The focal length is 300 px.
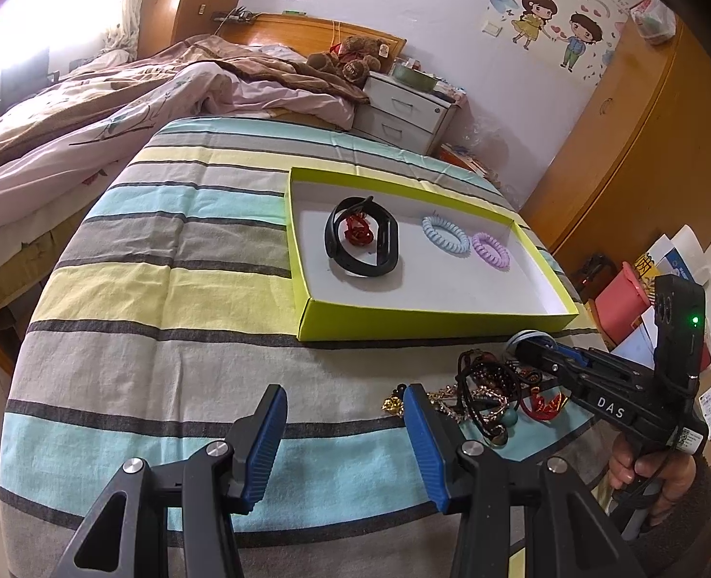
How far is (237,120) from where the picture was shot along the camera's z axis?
0.368 meters

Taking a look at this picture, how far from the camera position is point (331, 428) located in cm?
13.5

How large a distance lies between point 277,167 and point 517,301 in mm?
289

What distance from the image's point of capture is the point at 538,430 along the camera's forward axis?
0.561 ft

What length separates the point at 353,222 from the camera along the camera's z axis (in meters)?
0.239

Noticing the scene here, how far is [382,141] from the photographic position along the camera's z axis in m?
1.298

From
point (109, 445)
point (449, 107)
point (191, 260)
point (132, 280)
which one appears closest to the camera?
point (109, 445)

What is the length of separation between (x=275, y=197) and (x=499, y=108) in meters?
1.694

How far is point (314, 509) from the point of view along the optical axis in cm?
10.3

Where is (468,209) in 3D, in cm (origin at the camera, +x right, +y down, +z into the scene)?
(12.9, -9.3, 31.5)

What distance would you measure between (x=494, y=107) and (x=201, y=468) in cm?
187.6

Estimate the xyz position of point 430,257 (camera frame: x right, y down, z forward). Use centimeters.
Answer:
(6.8, -2.9, 26.2)

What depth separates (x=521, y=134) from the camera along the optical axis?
4.421ft

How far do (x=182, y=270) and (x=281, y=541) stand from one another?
0.161 metres

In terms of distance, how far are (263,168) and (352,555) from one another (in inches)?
12.94

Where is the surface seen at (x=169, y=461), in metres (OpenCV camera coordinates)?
(-0.081, 0.073, 0.094)

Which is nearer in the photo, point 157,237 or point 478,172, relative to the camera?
point 157,237

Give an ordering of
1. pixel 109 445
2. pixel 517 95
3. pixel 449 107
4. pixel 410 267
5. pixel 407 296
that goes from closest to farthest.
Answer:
pixel 109 445
pixel 407 296
pixel 410 267
pixel 449 107
pixel 517 95

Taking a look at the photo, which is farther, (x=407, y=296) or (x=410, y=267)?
(x=410, y=267)

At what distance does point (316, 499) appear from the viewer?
0.107 meters

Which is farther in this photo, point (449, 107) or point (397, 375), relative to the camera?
point (449, 107)

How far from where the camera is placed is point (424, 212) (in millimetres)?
303

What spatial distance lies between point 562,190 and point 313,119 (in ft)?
3.580
